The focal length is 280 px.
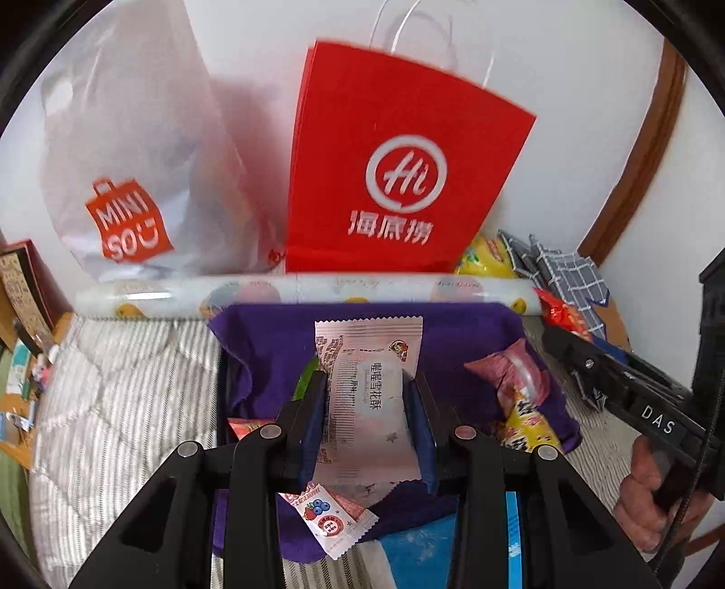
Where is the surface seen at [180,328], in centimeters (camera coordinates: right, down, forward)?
(-19.9, 2.0, 24.6)

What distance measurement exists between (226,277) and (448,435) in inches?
9.81

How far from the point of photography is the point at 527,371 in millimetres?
239

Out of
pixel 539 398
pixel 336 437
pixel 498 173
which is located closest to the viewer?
pixel 336 437

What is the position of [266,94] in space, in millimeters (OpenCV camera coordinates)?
(-119, -251, 238)

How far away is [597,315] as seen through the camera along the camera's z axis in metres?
0.406

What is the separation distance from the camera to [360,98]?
190mm

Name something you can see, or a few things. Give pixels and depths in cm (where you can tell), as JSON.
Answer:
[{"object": "purple cloth", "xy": [453, 335], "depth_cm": 32.0}, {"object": "rolled patterned sheet", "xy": [317, 290], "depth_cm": 27.1}, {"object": "berry packet", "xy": [331, 517], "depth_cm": 13.0}, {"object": "white Miniso plastic bag", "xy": [132, 172]}, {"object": "pale pink snack packet", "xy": [369, 385], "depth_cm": 11.8}]

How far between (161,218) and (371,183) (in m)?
0.205

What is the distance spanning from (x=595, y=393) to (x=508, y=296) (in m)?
0.198

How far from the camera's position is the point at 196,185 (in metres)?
0.187

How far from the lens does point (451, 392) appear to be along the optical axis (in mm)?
267

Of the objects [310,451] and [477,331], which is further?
[477,331]

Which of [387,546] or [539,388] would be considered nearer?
[387,546]

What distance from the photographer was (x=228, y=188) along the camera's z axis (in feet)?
0.748

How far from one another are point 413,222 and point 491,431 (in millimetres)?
235

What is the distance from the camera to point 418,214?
0.293m

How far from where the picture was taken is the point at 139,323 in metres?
0.229
